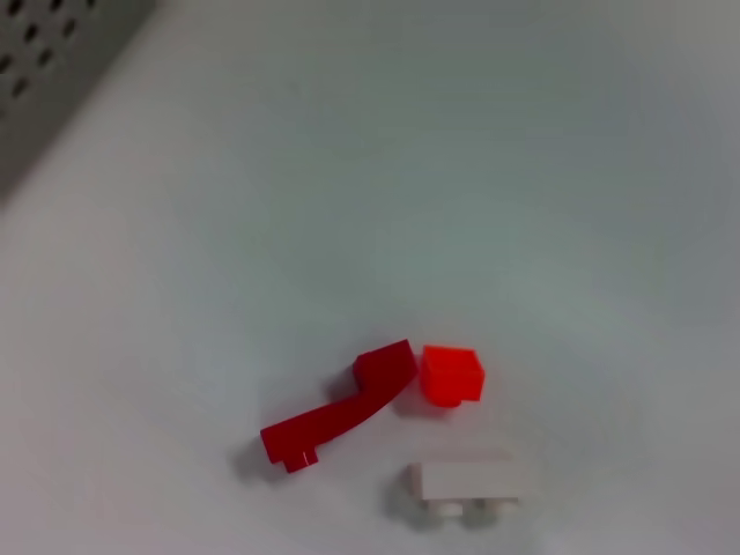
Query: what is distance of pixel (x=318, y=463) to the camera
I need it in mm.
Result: 199 mm
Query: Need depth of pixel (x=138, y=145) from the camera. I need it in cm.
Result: 21.6 cm
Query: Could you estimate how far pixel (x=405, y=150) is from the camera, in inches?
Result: 8.9 in
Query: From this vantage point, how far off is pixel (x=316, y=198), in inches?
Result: 8.6 in
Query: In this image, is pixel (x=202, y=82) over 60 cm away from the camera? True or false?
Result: false
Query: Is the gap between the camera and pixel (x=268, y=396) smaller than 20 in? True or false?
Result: true
